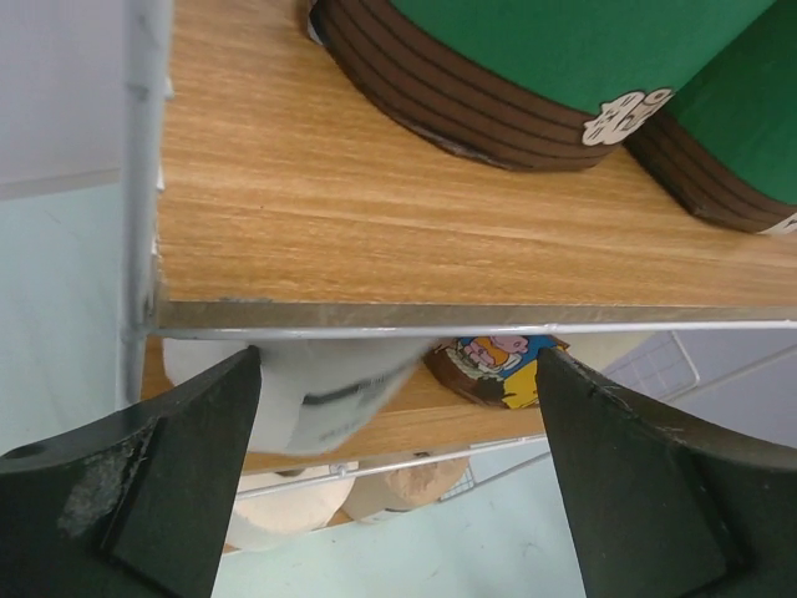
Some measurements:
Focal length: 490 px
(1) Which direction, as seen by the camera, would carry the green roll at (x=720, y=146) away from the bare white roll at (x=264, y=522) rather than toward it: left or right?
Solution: right
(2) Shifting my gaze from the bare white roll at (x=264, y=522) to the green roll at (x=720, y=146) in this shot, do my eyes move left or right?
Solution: right
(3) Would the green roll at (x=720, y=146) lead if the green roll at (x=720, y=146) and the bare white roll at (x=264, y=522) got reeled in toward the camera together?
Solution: yes
